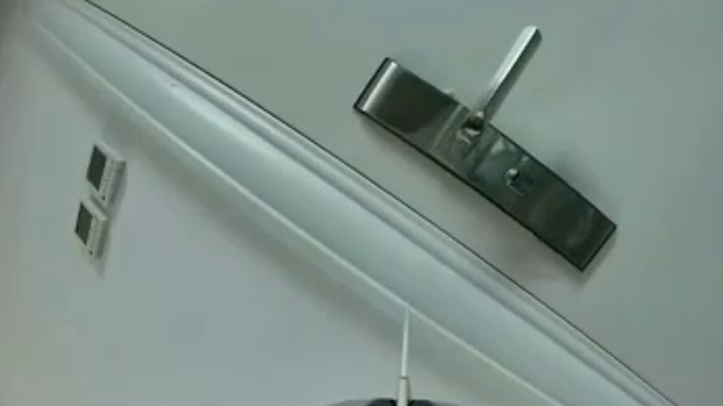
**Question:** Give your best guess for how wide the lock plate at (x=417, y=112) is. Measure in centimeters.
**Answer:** 6.5 cm.

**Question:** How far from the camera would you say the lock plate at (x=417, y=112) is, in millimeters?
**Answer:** 319 mm.

